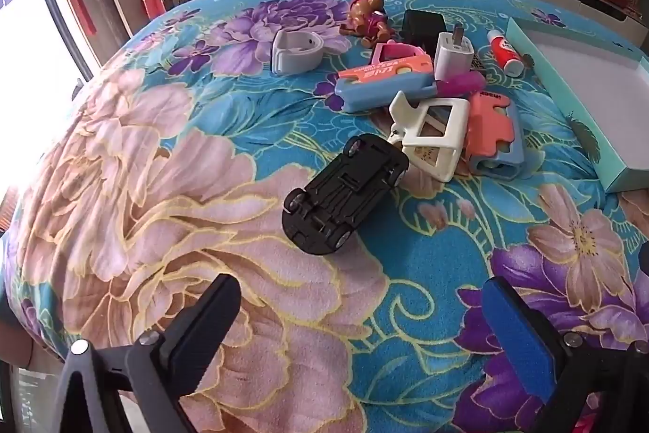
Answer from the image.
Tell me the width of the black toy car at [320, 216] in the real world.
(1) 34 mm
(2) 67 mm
1
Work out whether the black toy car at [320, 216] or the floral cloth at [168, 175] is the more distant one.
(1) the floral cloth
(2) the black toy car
1
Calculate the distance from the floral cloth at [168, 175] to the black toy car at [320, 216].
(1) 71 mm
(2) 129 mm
2
